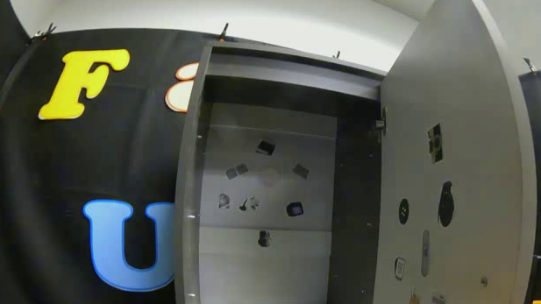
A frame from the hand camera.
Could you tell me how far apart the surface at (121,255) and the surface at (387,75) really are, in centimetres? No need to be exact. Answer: 89 centimetres
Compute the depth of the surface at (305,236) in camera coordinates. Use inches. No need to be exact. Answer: 29 inches
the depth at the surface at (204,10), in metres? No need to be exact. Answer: 1.07 metres
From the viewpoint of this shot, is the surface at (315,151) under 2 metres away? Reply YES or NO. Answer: YES
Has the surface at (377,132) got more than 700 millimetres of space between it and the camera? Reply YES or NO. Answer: NO
